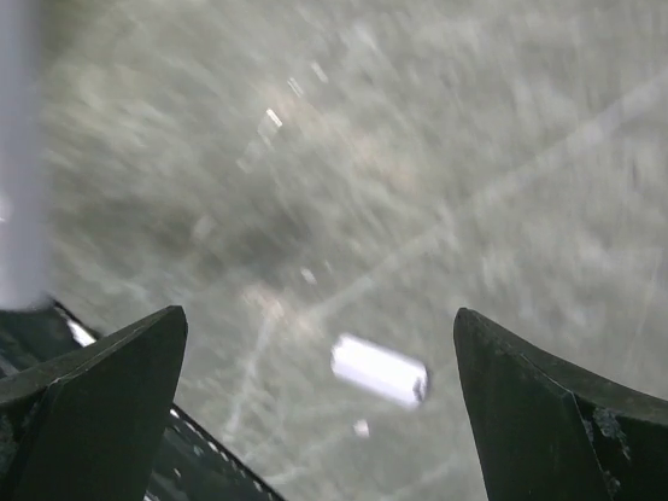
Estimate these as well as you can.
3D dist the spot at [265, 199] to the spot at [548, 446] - 11.0 inches
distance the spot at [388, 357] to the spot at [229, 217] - 5.9 inches
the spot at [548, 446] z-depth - 3.2 inches
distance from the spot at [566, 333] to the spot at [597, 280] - 1.5 inches
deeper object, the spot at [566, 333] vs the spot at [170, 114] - the spot at [170, 114]
